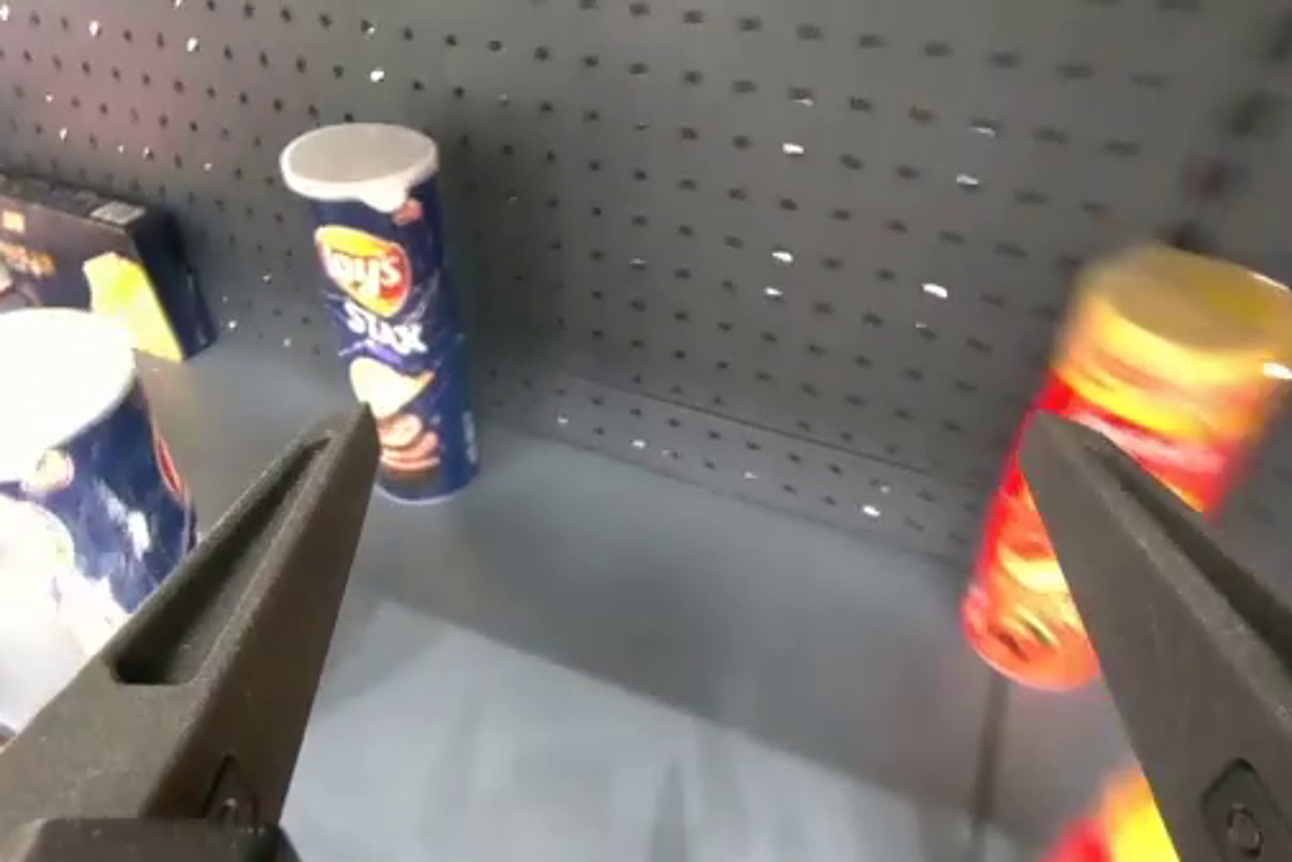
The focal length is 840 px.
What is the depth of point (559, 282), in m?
0.48
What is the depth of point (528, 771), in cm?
39.5
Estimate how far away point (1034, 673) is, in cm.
42.2
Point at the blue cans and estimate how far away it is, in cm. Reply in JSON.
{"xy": [385, 305], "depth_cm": 41.6}
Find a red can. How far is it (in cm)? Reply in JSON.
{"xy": [1027, 579], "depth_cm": 39.3}
